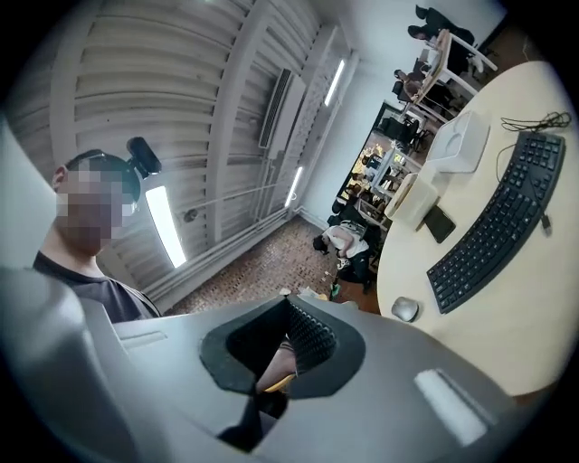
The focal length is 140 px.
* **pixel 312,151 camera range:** 3.86m.
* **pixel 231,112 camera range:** 1.31m.
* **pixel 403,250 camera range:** 0.46m.
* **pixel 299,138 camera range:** 3.45m.
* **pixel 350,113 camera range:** 3.21m.
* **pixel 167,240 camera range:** 1.23m.
